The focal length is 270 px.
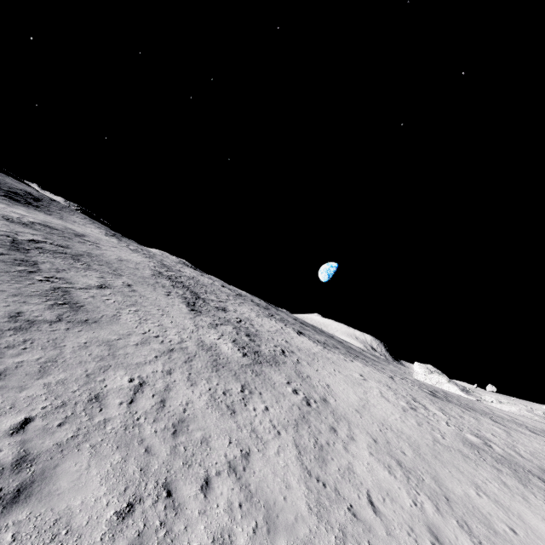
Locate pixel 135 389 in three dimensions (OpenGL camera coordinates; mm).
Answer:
(-5306, -4545, -10578)

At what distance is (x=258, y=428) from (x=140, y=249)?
73.4 metres

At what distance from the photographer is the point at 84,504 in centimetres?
610

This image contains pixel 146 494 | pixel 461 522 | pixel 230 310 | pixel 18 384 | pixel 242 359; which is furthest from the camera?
pixel 230 310

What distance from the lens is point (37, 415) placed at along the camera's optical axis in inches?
306

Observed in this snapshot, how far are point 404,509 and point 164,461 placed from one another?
27.8 ft

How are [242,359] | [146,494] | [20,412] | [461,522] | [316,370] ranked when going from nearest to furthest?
1. [146,494]
2. [20,412]
3. [461,522]
4. [242,359]
5. [316,370]

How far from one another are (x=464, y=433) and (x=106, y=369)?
2283 centimetres

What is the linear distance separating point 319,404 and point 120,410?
10612 millimetres

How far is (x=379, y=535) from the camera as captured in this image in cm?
820

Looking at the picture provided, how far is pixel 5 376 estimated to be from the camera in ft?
28.3

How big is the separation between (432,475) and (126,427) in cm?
1308

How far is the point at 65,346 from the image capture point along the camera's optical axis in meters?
11.5

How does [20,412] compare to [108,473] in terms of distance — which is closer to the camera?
[108,473]

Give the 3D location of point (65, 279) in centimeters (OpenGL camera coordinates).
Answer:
(-1432, -50, -1889)

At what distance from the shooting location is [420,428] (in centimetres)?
1722

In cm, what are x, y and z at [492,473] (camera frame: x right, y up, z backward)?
(1152, -1050, -1427)

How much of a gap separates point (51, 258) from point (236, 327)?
16.3 m

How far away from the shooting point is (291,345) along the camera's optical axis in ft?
93.5

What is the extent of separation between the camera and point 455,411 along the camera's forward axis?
954 inches

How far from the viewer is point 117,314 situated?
16.9 m

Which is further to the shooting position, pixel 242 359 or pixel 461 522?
pixel 242 359

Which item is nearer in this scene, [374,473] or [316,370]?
[374,473]
